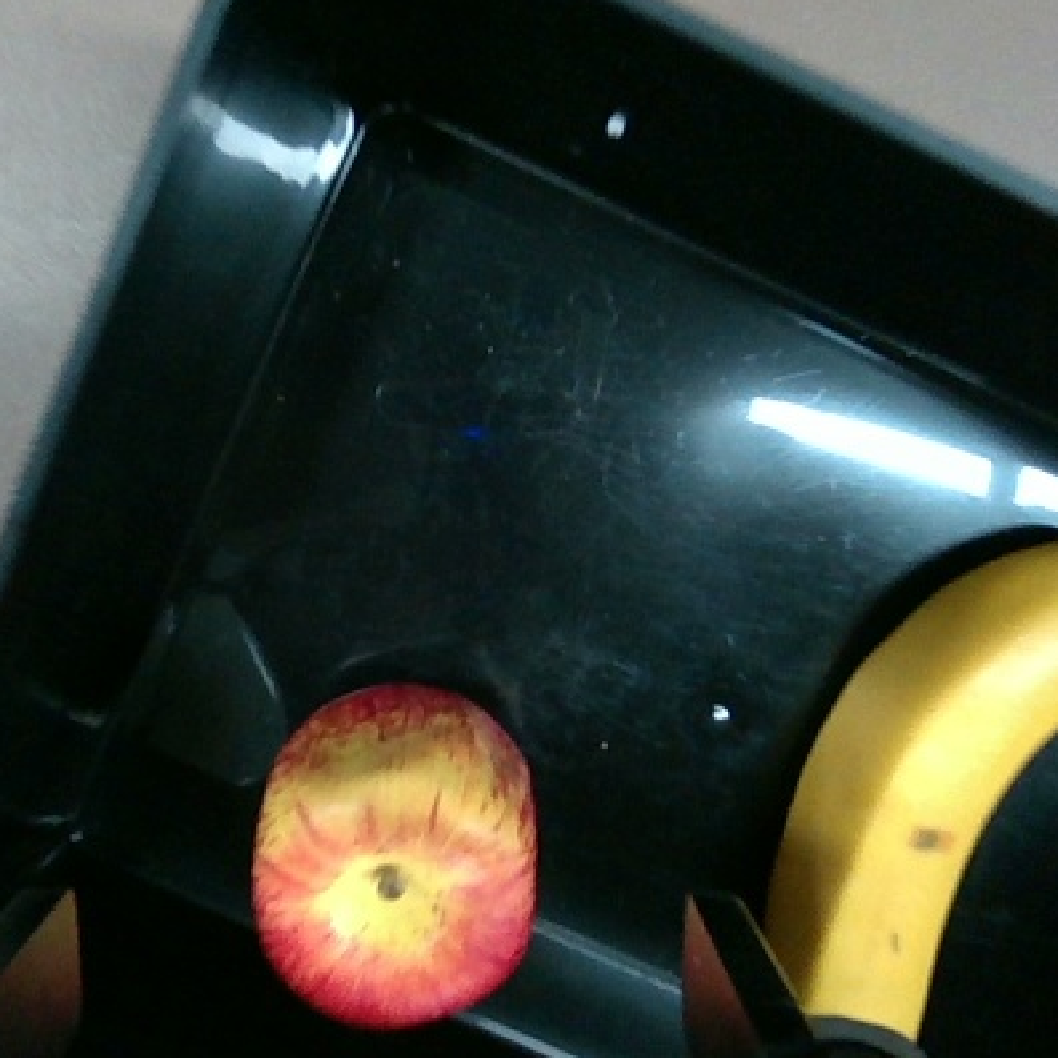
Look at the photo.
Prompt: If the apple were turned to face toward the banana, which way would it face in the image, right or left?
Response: Right.

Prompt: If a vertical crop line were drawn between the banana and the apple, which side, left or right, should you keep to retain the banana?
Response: Right.

